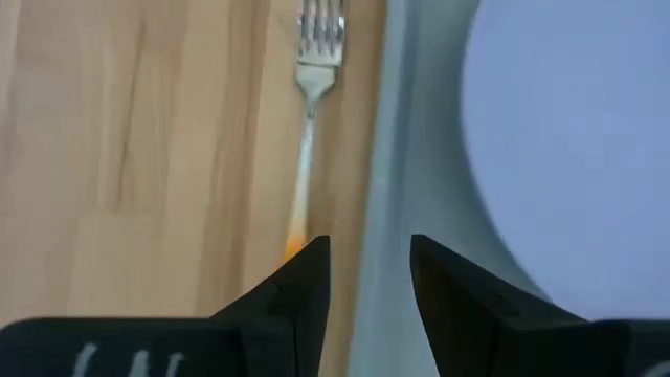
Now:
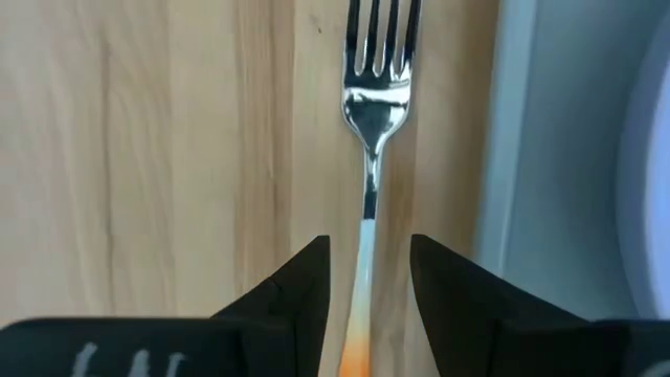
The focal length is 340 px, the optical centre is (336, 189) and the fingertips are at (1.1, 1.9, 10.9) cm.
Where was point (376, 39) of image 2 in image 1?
[318, 31]
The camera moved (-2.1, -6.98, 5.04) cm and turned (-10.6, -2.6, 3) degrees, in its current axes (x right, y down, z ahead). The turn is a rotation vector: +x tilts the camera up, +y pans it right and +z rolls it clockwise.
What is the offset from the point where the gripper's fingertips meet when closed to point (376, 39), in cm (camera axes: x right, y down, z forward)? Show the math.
Same point in image 1: (318, 31)
Lens distortion: small
Without the rotation = (318, 31) rotated by (10.6, 2.6, -3) degrees = (321, -52)
Shift in y = -52 - 39 = -91 px
Pixels from centre = -52 - 189 = -241 px
Depth = (focal length × move down - pixels from centre × move ahead) / shift = (340 × (-6.98) - (-241) × 5.04) / (-91) = (-2373.2 - (-1214.64)) / (-91) = -1158.56 / (-91) = 12.7 cm
Right of the camera = (x - centre x) × depth / focal length = (376 - 336) × 12.7 / 340 = 1.5 cm
Down from the camera = (y - centre y) × depth / focal length = (39 - 189) × 12.7 / 340 = -5.6 cm
From the fingertips = (right, down, depth) - fingertips = (1.5, -5.6, 12.7) - (1.1, 1.9, 10.9) = (0.4, -7.5, 1.8) cm
Is that point where the fingertips would close? no
